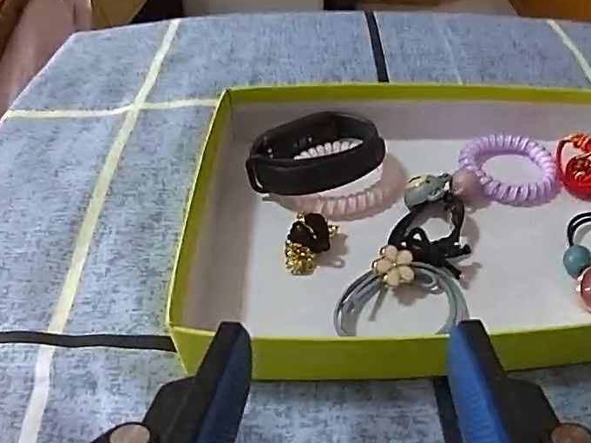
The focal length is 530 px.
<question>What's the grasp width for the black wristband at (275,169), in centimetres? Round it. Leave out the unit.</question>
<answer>7</answer>
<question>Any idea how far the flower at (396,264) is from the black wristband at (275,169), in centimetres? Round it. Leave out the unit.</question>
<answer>7</answer>
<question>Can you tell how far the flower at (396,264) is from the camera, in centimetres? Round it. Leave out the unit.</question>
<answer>21</answer>
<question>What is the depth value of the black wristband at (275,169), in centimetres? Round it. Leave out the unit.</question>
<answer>24</answer>
